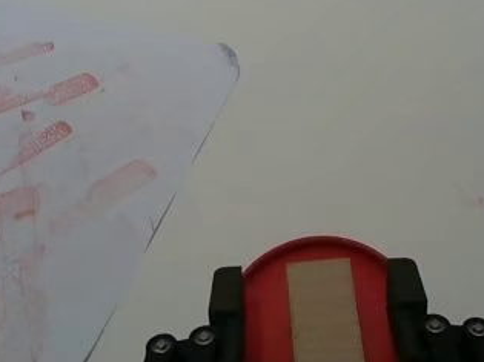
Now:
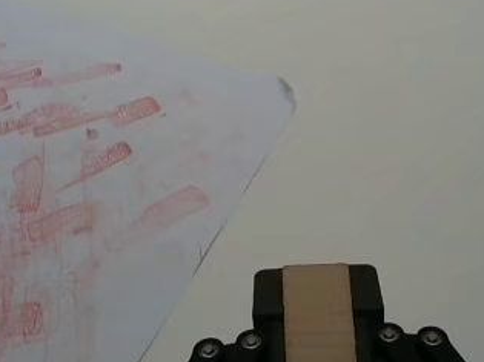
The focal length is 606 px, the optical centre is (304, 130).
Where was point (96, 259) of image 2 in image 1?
[41, 244]
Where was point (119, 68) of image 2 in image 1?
[51, 46]
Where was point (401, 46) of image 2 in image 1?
[344, 3]
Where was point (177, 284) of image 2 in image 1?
[130, 261]
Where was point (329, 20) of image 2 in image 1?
out of view
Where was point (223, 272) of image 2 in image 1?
[177, 244]
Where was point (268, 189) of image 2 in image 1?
[217, 156]
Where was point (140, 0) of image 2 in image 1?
out of view
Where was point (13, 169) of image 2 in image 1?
out of view
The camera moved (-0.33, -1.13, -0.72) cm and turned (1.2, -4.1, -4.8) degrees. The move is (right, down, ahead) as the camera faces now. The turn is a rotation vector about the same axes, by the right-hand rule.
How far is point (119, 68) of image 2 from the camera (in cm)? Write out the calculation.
Same point in image 1: (51, 46)
Lens distortion: small
Corrected for the turn = (51, 46) rotated by (-1.2, 4.1, 4.8) degrees = (108, 42)
Shift in y = 42 - 68 = -26 px
Pixels from centre = 42 - 130 = -88 px
Depth = (focal length × move down - pixels from centre × move ahead) / shift = (606 × (-1.13) - (-88) × (-0.72)) / (-26) = (-684.78 - 63.36) / (-26) = -748.14 / (-26) = 28.8 cm
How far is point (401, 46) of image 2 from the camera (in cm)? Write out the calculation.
Same point in image 1: (344, 3)
Lens distortion: small
Corrected for the turn = (344, 3) rotated by (-1.2, 4.1, 4.8) degrees = (398, 21)
Shift in y = 21 - 46 = -25 px
Pixels from centre = 21 - 130 = -109 px
Depth = (focal length × move down - pixels from centre × move ahead) / shift = (606 × (-1.13) - (-109) × (-0.72)) / (-25) = (-684.78 - 78.48) / (-25) = -763.26 / (-25) = 30.5 cm
